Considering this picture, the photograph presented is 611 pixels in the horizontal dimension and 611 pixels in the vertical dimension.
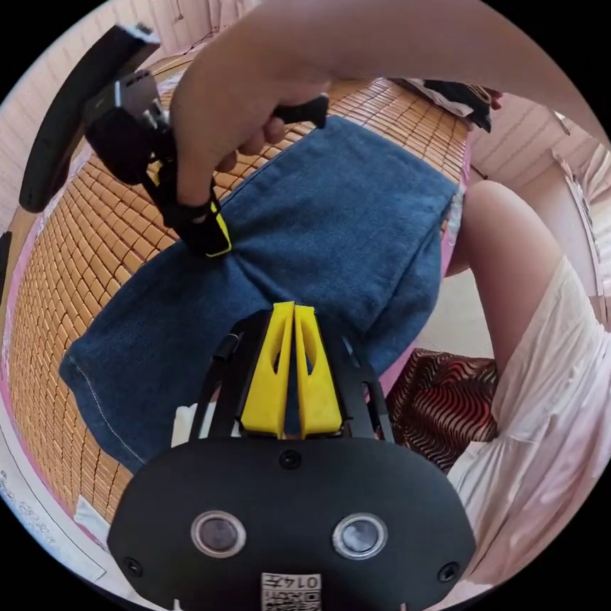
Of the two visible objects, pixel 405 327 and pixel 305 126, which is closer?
pixel 405 327

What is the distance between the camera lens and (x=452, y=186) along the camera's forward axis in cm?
20.3

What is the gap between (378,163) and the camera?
22.8 centimetres

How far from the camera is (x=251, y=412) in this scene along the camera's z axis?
6.3cm

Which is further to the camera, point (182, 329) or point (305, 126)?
point (305, 126)

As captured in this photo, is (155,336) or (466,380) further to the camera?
(466,380)

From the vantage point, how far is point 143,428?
16.0 centimetres

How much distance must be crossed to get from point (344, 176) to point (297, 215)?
3.47 inches

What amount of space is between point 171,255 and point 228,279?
7.3cm

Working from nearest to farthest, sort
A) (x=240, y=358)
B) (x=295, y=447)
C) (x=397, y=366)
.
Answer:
1. (x=295, y=447)
2. (x=240, y=358)
3. (x=397, y=366)

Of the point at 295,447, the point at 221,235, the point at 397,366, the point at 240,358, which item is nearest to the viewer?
the point at 295,447

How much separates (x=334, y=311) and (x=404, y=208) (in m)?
0.156

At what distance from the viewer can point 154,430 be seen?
16.2cm

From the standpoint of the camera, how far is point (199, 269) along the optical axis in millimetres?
195

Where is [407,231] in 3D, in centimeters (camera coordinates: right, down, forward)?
(11.5, -8.2, 19.9)

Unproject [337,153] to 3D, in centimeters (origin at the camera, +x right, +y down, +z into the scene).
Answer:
(4.7, -21.3, 23.0)

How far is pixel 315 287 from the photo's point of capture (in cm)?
19.9

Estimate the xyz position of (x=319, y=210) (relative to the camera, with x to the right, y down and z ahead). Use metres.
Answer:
(0.017, -0.109, 0.214)

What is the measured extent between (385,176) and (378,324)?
20.1 cm

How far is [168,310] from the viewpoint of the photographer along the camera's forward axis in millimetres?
186

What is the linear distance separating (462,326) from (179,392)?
1240 millimetres

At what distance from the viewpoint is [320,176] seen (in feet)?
0.728

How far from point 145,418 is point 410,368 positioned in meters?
0.544
